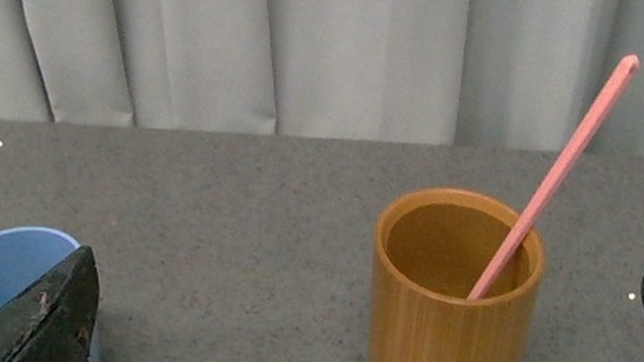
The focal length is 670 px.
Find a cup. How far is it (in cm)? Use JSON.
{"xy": [444, 349], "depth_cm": 31.1}
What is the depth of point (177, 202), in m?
0.552
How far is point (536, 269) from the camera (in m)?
0.309
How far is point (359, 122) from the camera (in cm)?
62.6
